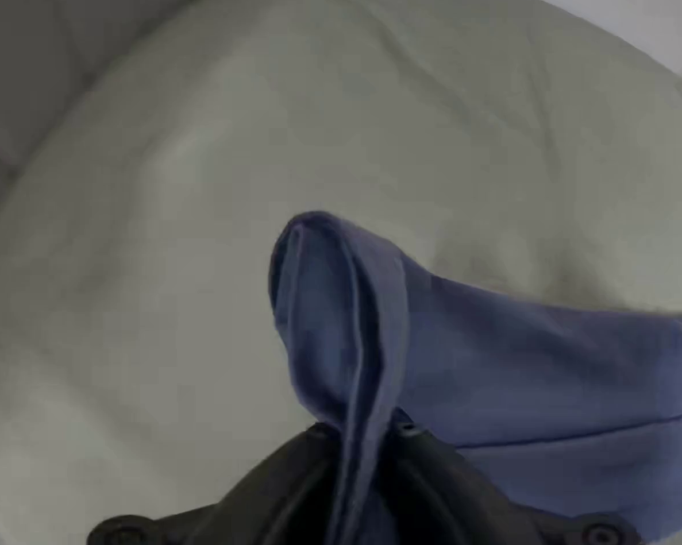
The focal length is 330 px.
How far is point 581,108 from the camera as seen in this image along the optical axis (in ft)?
0.949

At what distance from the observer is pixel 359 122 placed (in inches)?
9.93

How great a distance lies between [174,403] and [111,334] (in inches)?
2.64

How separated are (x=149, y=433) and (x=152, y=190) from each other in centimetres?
17.6

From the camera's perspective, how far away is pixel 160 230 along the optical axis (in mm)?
212

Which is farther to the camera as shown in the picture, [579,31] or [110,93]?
[579,31]

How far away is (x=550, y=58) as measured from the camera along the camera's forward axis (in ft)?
1.140

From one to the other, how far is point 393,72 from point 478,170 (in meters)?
0.148

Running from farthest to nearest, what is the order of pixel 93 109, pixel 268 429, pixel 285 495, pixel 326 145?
1. pixel 93 109
2. pixel 326 145
3. pixel 268 429
4. pixel 285 495

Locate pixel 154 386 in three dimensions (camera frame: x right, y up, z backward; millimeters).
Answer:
(-113, -68, -169)

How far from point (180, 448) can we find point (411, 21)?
1.730ft

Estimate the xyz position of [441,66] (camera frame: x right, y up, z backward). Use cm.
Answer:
(10.7, 22.7, -30.1)

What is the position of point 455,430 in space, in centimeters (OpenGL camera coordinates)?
(6.6, -9.3, -16.9)

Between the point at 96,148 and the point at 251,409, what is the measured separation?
0.959 ft

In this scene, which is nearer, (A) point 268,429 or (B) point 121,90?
(A) point 268,429

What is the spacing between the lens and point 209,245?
0.679ft

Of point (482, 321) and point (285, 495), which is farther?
point (482, 321)

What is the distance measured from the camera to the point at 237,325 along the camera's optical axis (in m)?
0.185

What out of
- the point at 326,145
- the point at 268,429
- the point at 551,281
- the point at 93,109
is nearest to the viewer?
the point at 268,429

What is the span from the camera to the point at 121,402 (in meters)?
0.163

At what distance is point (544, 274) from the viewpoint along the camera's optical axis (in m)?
0.193

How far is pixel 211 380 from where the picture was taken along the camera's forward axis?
17.3cm

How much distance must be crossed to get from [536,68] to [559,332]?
364 mm
